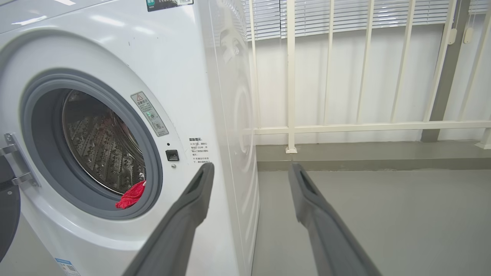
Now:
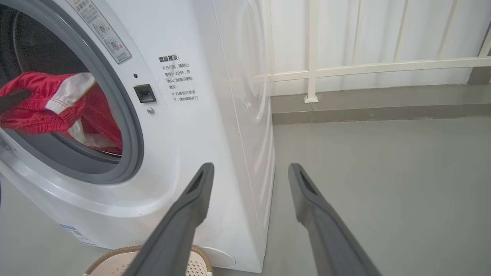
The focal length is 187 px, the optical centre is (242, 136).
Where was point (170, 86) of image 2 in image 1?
[193, 154]
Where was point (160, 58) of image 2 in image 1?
[190, 138]
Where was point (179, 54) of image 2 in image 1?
[201, 138]
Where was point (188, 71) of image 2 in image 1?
[206, 147]
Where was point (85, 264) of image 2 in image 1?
out of view
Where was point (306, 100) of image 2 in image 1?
[287, 151]
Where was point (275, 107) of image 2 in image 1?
[260, 156]
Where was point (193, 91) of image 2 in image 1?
[207, 158]
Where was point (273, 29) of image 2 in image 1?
[260, 93]
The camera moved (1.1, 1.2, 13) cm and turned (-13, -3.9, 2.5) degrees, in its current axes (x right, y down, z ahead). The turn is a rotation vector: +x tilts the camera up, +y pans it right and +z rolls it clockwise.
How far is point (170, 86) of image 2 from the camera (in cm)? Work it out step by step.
Match in image 1: (193, 154)
Lens distortion: small
Without the rotation = (193, 154) rotated by (13, 3.9, -2.5) degrees = (206, 113)
Parallax in x = 206 - 170 = 36 px
Pixels from centre = 206 - 242 = -36 px
Depth = (focal length * move right - pixels from centre * move ahead) / parallax = (187 * 1.1 - (-36) * 13) / 36 = (205.7 - (-468)) / 36 = 673.7 / 36 = 18.7 cm
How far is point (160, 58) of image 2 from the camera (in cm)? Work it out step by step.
Match in image 1: (190, 138)
Lens distortion: small
Without the rotation = (190, 138) rotated by (13, 3.9, -2.5) degrees = (202, 97)
Parallax in x = 202 - 160 = 42 px
Pixels from centre = 202 - 242 = -40 px
Depth = (focal length * move right - pixels from centre * move ahead) / parallax = (187 * 1.1 - (-40) * 13) / 42 = (205.7 - (-520)) / 42 = 725.7 / 42 = 17.3 cm
